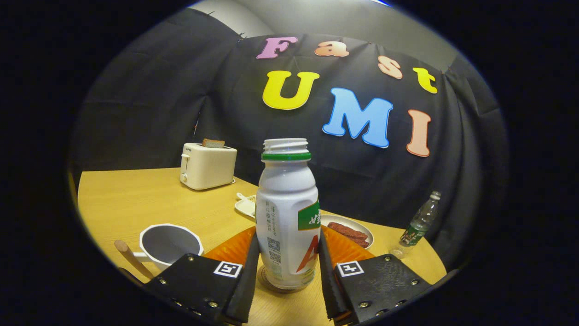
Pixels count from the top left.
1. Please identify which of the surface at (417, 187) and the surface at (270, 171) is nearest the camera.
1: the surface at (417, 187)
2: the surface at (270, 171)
2
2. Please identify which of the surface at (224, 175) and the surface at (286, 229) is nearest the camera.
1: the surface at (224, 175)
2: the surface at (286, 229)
2
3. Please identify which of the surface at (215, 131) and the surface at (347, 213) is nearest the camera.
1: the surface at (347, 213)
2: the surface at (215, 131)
1
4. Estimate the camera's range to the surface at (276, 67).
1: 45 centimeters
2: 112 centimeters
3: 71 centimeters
3
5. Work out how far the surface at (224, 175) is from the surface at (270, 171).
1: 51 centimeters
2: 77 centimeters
1
